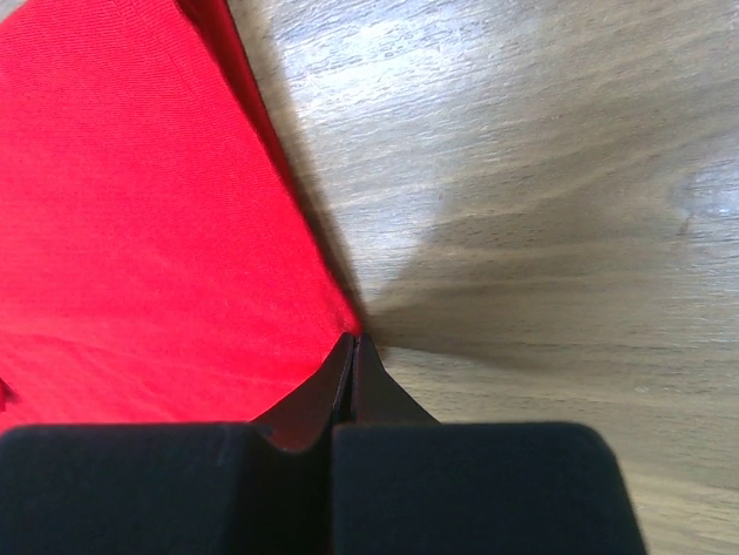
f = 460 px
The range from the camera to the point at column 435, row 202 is 11.8 cm.
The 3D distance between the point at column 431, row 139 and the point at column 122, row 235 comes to 13.8 cm.
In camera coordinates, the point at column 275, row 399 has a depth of 19.9 cm.
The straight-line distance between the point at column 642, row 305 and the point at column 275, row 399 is 14.7 cm.
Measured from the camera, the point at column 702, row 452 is 12.0 cm away.
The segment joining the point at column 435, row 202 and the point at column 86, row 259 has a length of 17.0 cm.
